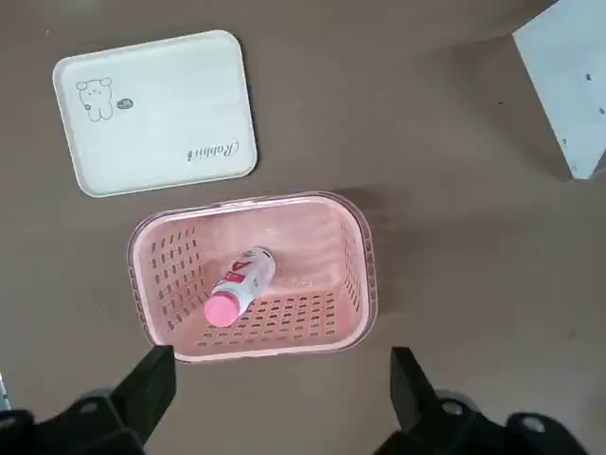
> By how much, and which way, is the pink basket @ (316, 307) off to the side of the gripper?
right: 2.0 cm
> Robot, how far forward along the tool axis is the pink basket from your fingertips?
39.2 cm
> Would the tool's pointing direction hit within 5 cm of the bottle?
no
